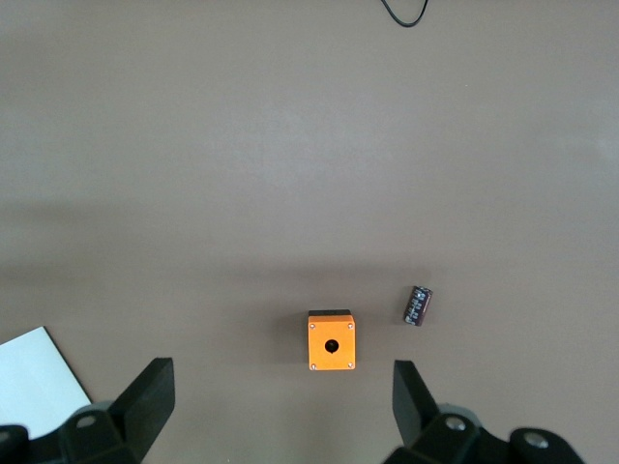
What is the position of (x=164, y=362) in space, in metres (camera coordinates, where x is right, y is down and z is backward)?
(-0.056, 0.049, -0.142)

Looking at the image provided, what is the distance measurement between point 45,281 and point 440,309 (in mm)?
675

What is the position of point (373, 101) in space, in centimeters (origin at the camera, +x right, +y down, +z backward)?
(10.0, -21.2, -60.3)

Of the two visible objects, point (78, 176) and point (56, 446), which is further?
point (78, 176)

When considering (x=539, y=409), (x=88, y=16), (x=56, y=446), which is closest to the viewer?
(x=56, y=446)

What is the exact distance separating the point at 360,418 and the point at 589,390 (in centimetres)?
40.8

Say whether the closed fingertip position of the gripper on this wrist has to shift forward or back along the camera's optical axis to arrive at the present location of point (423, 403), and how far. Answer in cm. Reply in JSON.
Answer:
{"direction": "back", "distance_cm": 4.8}

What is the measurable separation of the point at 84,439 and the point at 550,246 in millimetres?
705

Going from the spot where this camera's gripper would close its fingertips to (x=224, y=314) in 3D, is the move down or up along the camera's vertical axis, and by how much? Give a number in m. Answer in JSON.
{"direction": "down", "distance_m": 0.079}

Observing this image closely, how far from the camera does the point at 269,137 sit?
1.994 ft

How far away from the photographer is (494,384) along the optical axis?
65.4 cm

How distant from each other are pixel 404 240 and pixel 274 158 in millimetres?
255

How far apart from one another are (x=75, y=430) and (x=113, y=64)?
2.109ft

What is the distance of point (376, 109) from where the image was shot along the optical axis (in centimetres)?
60.4

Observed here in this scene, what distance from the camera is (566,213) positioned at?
0.62 meters

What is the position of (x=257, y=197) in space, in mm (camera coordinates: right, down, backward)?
(-89, -59, -618)

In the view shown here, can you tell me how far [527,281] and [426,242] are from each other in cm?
19.0

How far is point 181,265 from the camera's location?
629mm

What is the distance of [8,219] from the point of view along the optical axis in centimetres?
61.9

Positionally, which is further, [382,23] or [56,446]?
[382,23]

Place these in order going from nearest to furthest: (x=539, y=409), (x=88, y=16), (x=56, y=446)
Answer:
(x=56, y=446) → (x=88, y=16) → (x=539, y=409)

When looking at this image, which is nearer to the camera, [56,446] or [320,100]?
[56,446]

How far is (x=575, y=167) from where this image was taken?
0.61 metres

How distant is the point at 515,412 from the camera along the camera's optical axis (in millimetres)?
660

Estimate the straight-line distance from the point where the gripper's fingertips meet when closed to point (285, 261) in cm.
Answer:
46.7

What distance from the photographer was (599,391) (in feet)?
2.15

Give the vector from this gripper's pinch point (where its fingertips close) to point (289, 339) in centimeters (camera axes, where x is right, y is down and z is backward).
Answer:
(-2.7, 12.3, -48.0)
